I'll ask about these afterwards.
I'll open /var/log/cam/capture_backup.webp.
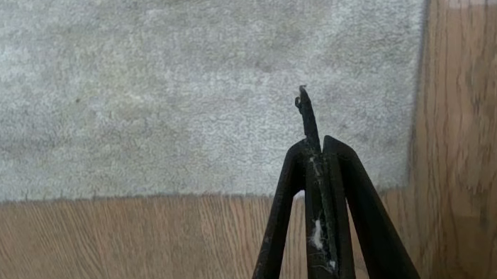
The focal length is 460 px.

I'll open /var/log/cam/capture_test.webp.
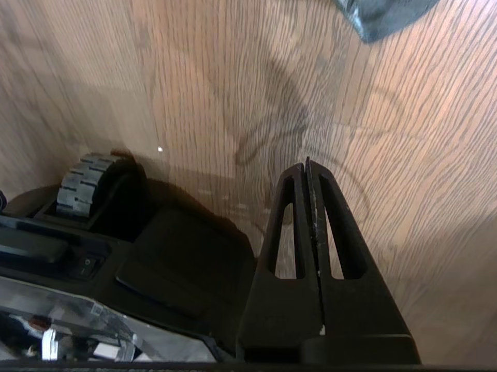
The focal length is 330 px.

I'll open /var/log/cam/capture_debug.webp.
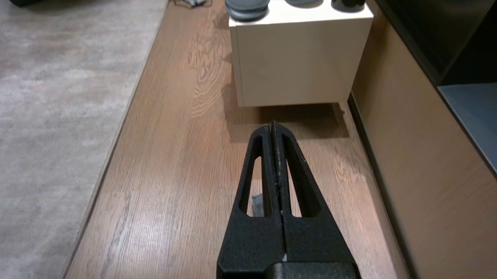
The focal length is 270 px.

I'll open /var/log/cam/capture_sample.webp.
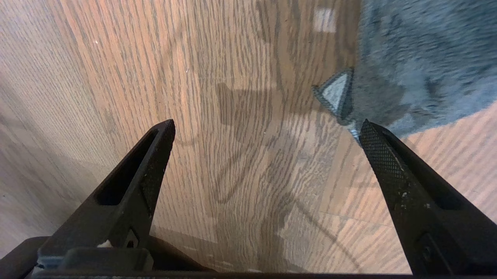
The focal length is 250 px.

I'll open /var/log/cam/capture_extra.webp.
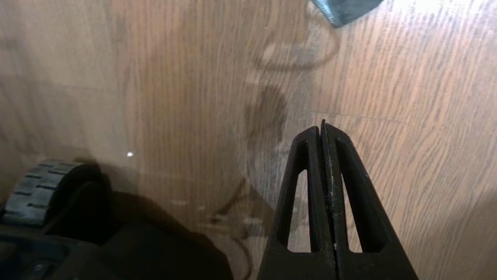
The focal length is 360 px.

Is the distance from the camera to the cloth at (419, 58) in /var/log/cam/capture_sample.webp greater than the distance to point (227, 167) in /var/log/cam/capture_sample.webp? No
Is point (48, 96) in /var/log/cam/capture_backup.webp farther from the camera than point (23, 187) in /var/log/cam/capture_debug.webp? No
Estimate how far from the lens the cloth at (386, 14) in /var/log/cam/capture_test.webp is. 30.0cm
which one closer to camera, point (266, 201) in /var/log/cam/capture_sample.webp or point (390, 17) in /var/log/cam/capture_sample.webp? Point (390, 17) in /var/log/cam/capture_sample.webp
